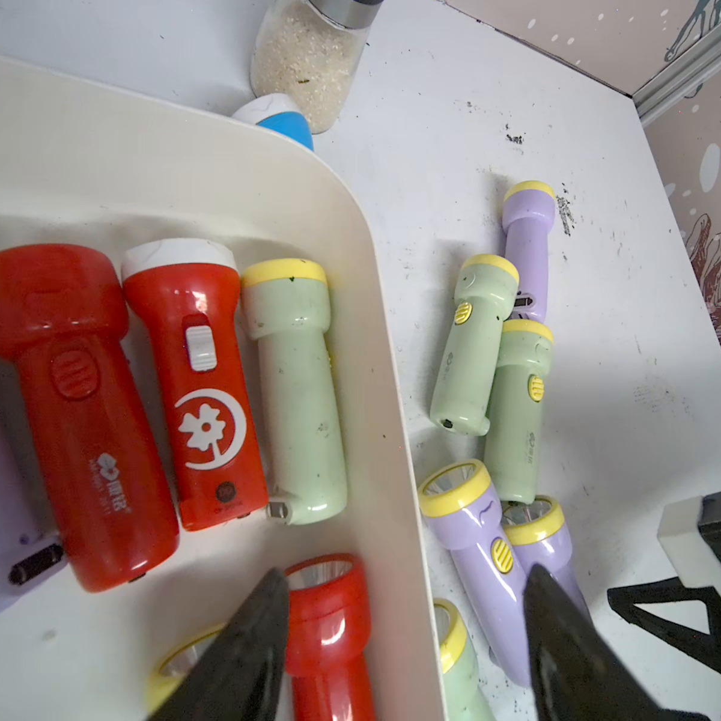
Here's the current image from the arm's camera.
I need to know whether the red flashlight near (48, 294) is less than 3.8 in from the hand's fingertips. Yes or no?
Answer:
No.
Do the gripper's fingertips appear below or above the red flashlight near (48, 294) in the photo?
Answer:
Below.
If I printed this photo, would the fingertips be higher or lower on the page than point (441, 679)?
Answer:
Higher.
